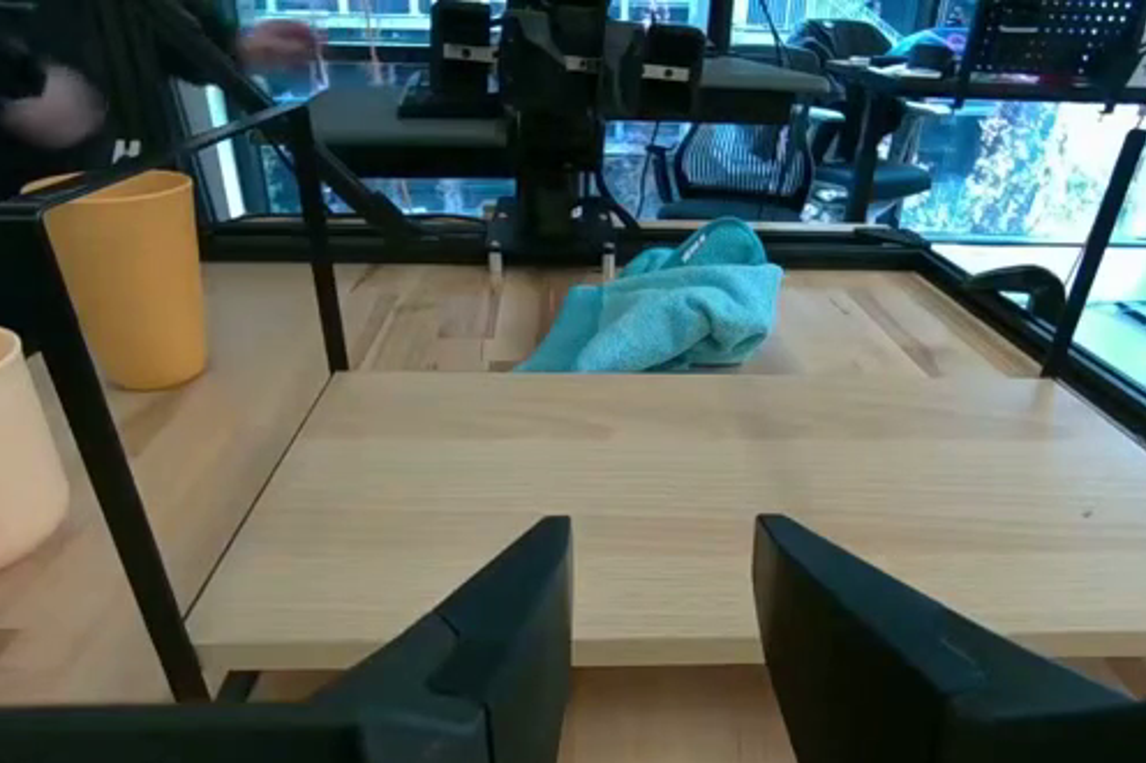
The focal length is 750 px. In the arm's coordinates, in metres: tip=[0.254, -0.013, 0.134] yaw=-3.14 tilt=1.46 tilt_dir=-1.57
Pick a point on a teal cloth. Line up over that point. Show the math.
Teal cloth: pixel (682, 315)
Where the gripper would land: below the picture
Gap right in the picture ≈ 0.044 m
Gap up in the picture ≈ 0.370 m
Picture right, in the arm's axes = (cos(yaw), sin(yaw)) = (cos(-3.14), sin(-3.14)) = (-1.000, -0.002)
Picture up, in the arm's axes = (-sin(yaw), cos(yaw)) = (0.002, -1.000)
Move = gap right × picture right + gap up × picture up = 0.044 × (-1.000, -0.002) + 0.370 × (0.002, -1.000) = (-0.043, -0.370) m
New position = tip + move = (0.254, -0.013) + (-0.043, -0.370) = (0.211, -0.383) m
Distance to move = √((-0.043)² + (-0.370)²) = 0.372 m
Lined up before the move (within 0.02 m)? 0.372 ≥ 0.02, so no
